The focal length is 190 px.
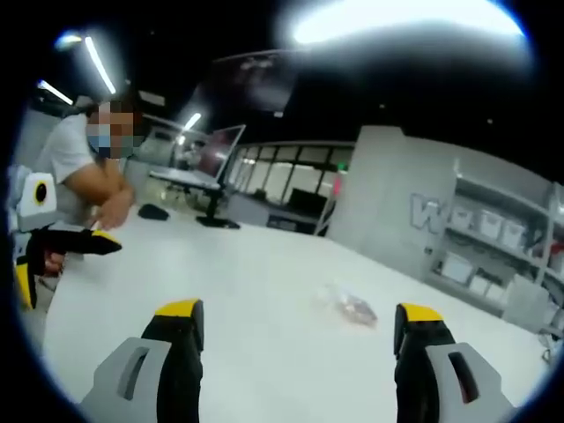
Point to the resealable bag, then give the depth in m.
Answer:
(353,307), 0.325 m

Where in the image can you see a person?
[84,163]

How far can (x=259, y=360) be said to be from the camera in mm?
164

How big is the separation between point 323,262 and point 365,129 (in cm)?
314.9

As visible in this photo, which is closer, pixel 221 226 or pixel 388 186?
pixel 221 226

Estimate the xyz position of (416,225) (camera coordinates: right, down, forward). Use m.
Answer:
(1.633, 0.093, 2.091)

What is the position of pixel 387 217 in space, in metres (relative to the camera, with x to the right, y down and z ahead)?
(1.339, -0.013, 2.425)

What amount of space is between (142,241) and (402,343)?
44.0cm

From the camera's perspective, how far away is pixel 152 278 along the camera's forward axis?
0.22 m

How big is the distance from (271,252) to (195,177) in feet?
1.46

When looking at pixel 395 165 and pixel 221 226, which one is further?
pixel 395 165

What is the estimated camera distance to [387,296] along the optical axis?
1.558 feet

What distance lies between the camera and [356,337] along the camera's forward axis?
25.4 centimetres

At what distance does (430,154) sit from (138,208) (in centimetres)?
310.9

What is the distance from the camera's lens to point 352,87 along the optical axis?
2.33 meters

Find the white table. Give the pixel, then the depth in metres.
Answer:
[229, 291], 0.288 metres

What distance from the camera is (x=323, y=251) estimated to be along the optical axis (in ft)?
2.77

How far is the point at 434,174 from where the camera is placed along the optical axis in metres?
2.00

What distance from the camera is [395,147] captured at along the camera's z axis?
2.49 metres

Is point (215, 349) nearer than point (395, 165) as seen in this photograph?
Yes
